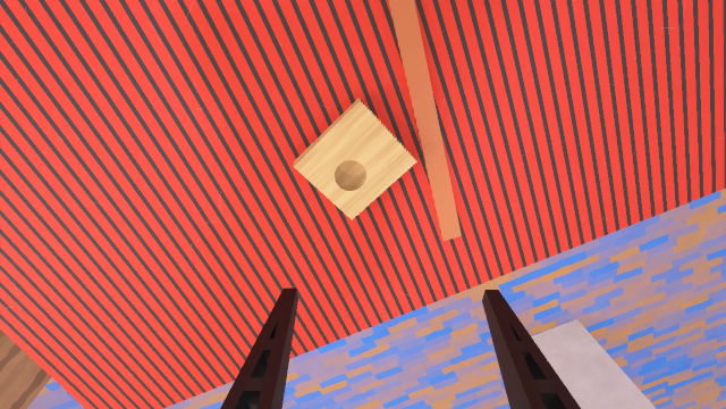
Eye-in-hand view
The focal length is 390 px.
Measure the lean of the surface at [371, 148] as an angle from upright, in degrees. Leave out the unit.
90
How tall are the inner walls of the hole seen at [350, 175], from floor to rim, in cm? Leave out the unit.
1
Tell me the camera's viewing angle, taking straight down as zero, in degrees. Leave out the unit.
24
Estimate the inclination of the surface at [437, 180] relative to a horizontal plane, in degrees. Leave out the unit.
1
